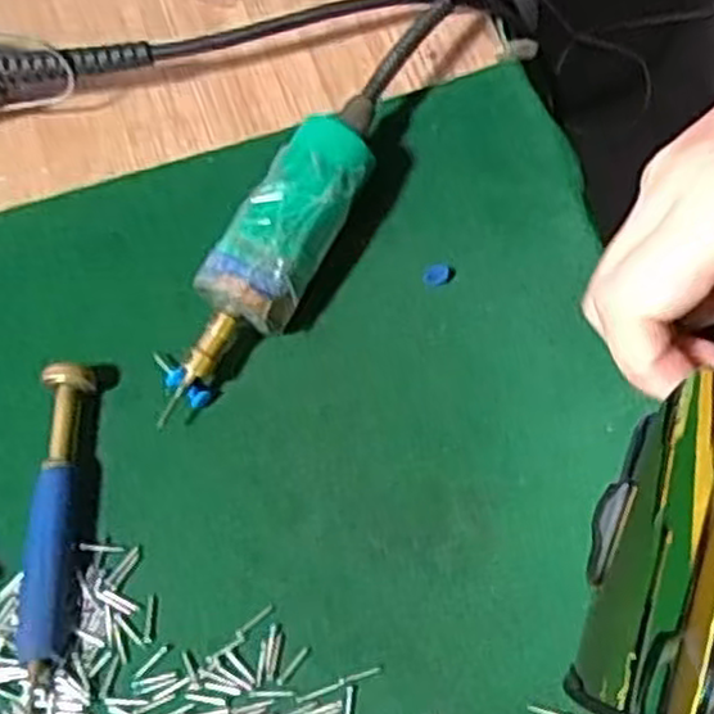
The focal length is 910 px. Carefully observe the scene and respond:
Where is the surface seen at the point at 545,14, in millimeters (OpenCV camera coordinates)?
(258, -457, 1250)

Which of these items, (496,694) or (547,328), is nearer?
(496,694)

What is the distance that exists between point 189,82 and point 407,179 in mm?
90

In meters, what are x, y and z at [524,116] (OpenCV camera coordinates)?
(0.058, -0.081, 0.315)

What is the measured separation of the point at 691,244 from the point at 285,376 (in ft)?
0.43

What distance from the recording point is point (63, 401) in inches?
11.22

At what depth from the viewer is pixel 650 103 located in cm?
127.4

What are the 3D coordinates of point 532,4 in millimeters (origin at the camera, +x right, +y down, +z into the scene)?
(239, -466, 1242)

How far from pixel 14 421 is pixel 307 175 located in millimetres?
118

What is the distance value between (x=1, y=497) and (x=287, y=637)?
9.7 cm

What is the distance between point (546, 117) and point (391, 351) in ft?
0.33

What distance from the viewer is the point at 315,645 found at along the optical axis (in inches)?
10.03

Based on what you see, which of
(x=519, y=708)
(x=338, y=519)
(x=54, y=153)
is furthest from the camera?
(x=54, y=153)

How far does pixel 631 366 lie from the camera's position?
23.4cm

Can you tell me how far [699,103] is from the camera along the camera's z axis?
129.8cm

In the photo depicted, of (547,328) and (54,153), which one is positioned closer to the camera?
(547,328)

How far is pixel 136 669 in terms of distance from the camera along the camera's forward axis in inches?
10.19

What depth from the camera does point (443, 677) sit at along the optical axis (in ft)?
0.81

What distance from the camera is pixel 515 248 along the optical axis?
0.976 ft

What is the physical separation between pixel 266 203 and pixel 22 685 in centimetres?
15.2

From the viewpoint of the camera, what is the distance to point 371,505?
269 millimetres

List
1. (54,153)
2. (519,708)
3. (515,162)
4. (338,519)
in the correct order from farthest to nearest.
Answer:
(54,153) → (515,162) → (338,519) → (519,708)

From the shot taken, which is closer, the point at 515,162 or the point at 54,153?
the point at 515,162
